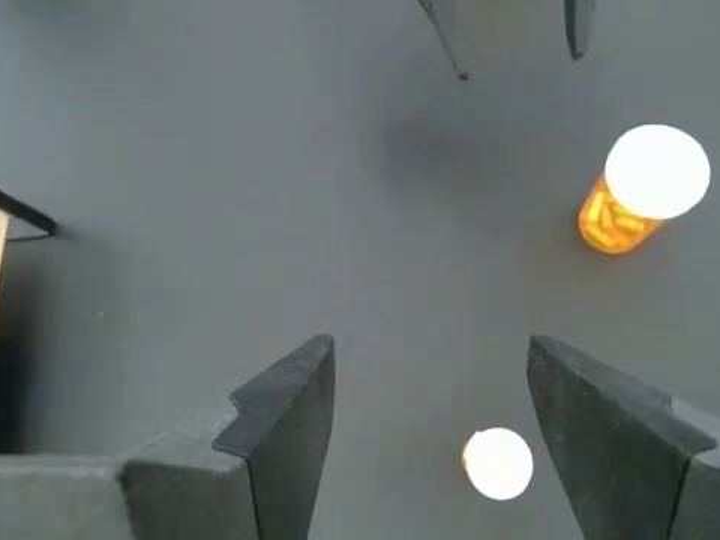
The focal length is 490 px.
Question: The white-capped orange bottle at pixel column 651, row 186 is to the right of the end effector, true? (Y/N)
Answer: Y

Question: how much further forward from the gripper tips to the white-capped orange bottle at pixel column 651, row 186
Answer: 13.5cm

Question: How far is the white-capped orange bottle at pixel column 651, row 186 from the tool's pointing line, up or down, in the wrist camera image?
Answer: 1.6cm up

